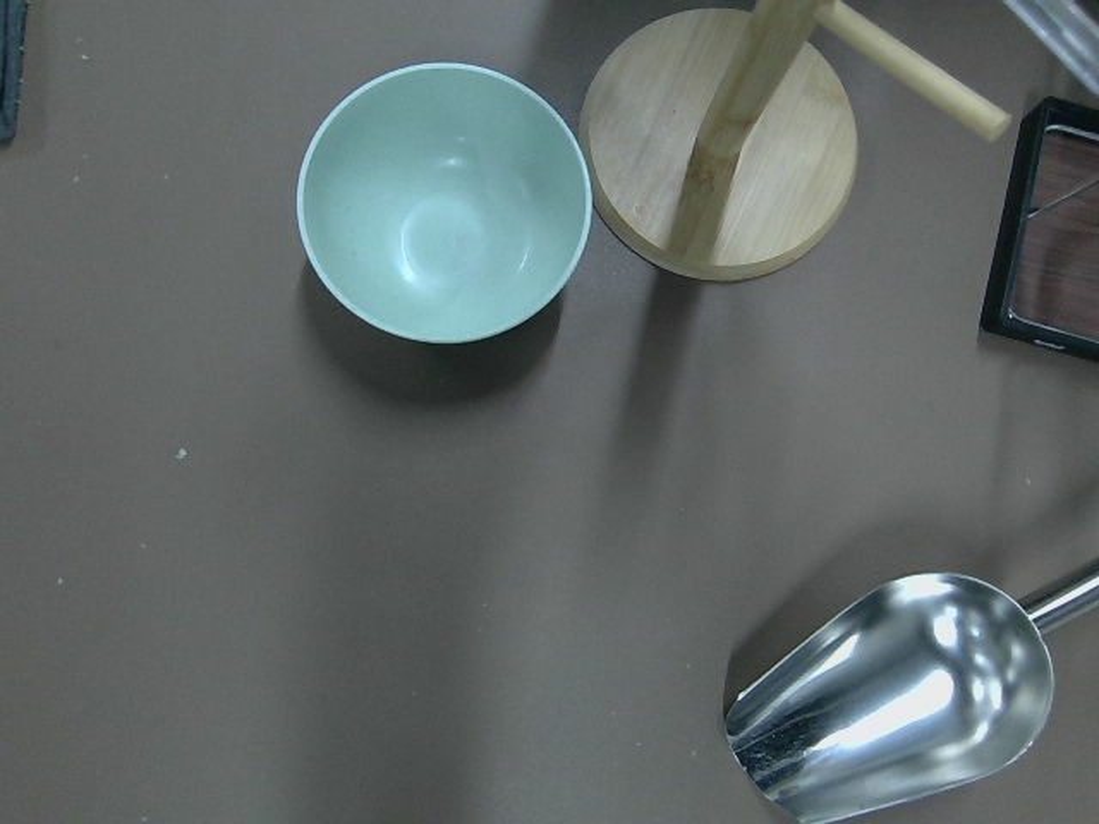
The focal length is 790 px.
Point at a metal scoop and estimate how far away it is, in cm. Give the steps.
Location: (893, 696)
Opposite edges: (731, 743), (1044, 646)
Span in the image = √((1044 − 731)² + (743 − 646)²) = 328 px
True span ≈ 14.9 cm
Distance from the camera = focal length × true span ÷ span in the image = 790 × 14.9 ÷ 328 = 35.9 cm
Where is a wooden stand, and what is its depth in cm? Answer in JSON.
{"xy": [722, 145], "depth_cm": 40.1}
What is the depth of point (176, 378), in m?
0.40
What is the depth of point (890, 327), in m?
0.42
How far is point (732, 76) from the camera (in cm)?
35.3
